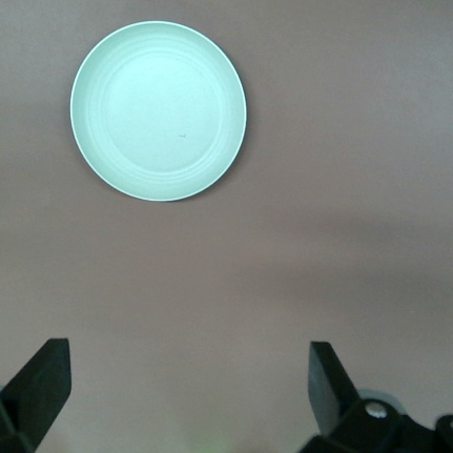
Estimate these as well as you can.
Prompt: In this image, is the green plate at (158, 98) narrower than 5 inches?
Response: no

